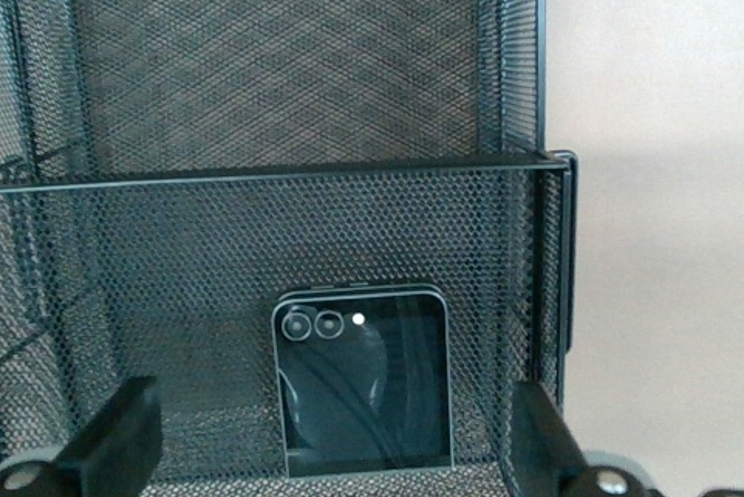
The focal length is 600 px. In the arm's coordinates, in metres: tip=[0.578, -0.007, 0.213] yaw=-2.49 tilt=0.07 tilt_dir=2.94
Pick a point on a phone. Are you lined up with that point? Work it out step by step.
Phone: pixel (362, 352)
Going straight down, the gripper lands at: (343, 292)
Offset right in the picture: about 0.008 m
Offset up in the picture: about -0.026 m
Picture right, in the arm's axes = (cos(yaw), sin(yaw)) = (cos(-2.49), sin(-2.49)) = (-0.795, -0.606)
Picture up, in the arm's axes = (-sin(yaw), cos(yaw)) = (0.606, -0.795)
Move = offset right * picture right + offset up * picture up = 0.008 * (-0.795, -0.606) + (-0.026) * (0.606, -0.795) = (-0.022, 0.016) m
Target = tip + move = (0.578, -0.007) + (-0.022, 0.016) = (0.556, 0.009) m
Length of the move = sqrt((-0.022)^2 + 0.016^2) = 0.027 m
Lined up (within 0.02 m)? 0.027 >= 0.02, so no
